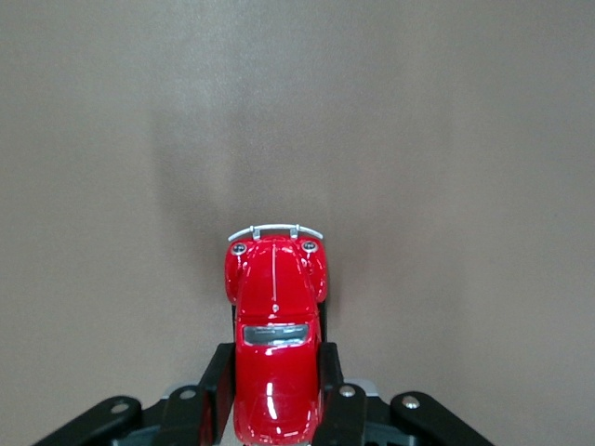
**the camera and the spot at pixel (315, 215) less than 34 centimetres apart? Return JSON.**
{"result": true}

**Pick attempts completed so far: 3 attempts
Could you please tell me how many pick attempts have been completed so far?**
So far, 3 attempts have been completed.

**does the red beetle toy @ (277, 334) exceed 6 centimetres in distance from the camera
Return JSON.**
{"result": true}

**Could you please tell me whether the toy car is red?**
Yes, the toy car is red.

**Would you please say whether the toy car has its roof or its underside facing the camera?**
The toy car has its roof facing the camera.

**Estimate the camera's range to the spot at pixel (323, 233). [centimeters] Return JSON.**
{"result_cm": 16.5}

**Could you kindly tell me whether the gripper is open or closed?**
The gripper is closed around the sides of the toy car.

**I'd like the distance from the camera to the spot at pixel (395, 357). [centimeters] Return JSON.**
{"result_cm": 17.3}

